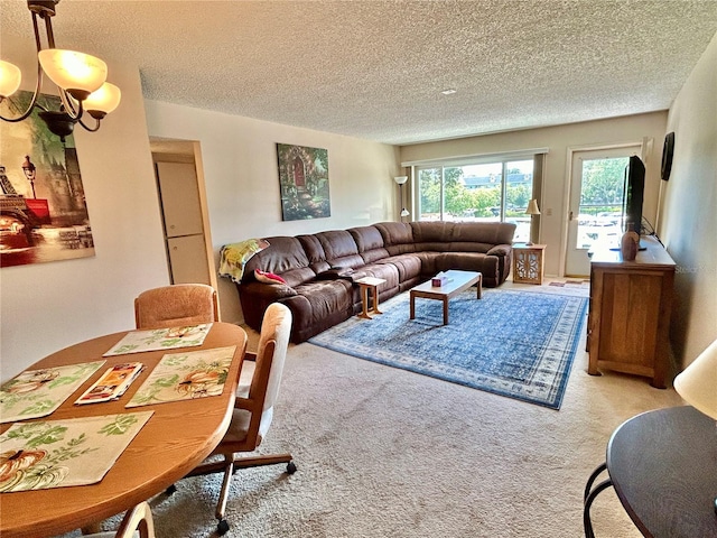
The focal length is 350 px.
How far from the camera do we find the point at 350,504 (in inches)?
62.9

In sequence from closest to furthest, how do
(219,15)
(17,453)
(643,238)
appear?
1. (17,453)
2. (219,15)
3. (643,238)

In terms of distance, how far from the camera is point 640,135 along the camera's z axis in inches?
188

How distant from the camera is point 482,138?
593cm

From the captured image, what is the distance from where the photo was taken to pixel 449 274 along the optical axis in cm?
455

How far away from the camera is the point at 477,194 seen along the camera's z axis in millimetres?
6312

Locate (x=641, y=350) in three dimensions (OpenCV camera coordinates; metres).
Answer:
(2.00, 0.57, 2.49)

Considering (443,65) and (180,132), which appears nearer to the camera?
(443,65)

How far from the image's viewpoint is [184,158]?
4969 millimetres

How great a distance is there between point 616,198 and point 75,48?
6270mm

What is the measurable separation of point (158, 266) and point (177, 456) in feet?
7.29

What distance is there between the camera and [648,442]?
985 mm

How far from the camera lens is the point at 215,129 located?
12.4 feet

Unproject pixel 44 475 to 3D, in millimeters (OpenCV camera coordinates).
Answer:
(-757, 498, 848)

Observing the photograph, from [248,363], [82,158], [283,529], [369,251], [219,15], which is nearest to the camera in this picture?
[283,529]

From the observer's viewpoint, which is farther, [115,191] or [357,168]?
[357,168]

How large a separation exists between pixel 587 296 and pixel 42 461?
204 inches

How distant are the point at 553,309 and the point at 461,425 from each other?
2557 mm

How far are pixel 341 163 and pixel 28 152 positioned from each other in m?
3.96

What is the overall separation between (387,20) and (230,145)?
2.50 m

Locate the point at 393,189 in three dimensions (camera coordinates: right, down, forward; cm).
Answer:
(70, -157, 698)

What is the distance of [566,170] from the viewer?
17.6ft
